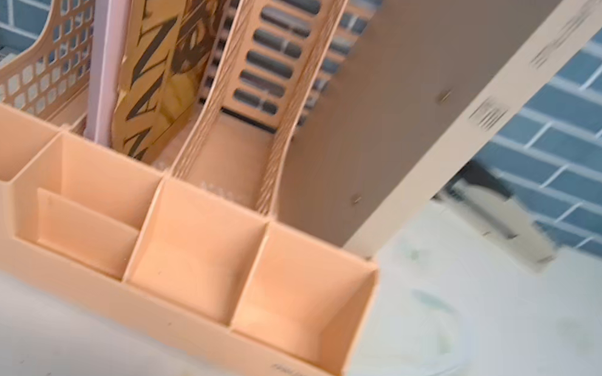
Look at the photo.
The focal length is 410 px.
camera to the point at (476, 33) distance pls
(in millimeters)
266 millimeters

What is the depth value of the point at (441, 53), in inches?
11.5 inches

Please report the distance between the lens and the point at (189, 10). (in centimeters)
32.6 centimeters

